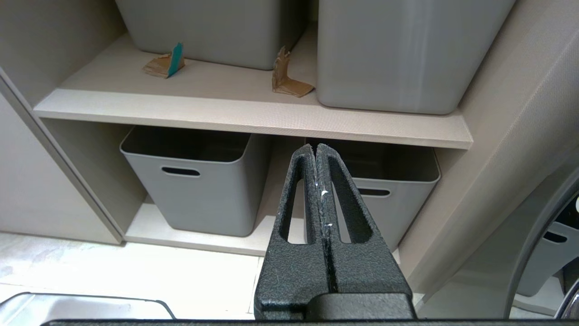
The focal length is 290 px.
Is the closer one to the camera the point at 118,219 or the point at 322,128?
the point at 322,128

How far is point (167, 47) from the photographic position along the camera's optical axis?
59.7 centimetres

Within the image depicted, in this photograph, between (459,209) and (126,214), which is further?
(126,214)

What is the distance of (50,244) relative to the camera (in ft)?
2.609

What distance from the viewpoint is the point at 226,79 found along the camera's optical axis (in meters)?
0.556

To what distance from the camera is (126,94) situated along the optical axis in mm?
521

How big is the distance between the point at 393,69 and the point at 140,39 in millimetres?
504

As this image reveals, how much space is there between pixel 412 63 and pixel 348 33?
10.2 cm

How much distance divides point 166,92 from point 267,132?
20.9 cm

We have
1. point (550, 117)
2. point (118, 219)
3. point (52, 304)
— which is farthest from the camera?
point (118, 219)

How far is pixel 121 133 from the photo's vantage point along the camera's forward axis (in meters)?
0.712

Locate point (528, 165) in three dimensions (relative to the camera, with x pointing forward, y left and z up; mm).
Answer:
(390, -325, -3)

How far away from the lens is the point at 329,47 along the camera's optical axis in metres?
0.412

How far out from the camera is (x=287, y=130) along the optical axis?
463 mm

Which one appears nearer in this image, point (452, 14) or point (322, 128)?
point (452, 14)

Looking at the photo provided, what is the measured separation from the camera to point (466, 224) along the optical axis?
503 mm

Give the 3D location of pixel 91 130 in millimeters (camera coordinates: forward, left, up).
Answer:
(620, 420, 70)

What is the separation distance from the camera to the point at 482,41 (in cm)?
37.8

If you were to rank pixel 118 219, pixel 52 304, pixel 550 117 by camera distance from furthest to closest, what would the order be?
pixel 118 219 > pixel 52 304 > pixel 550 117

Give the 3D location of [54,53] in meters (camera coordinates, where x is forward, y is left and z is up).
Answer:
(0.517, 0.417, 0.196)

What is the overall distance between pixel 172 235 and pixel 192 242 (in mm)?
60

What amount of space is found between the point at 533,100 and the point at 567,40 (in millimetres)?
68

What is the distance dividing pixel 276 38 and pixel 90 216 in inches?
23.12
